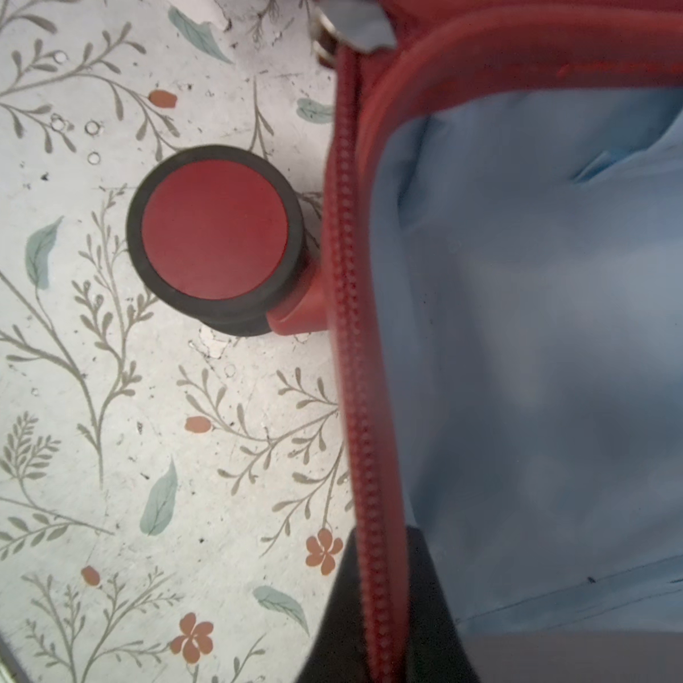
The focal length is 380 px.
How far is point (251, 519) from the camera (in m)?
0.17
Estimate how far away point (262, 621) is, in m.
0.17
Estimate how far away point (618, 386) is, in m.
0.19
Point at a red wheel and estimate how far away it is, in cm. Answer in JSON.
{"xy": [215, 231], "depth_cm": 12.0}
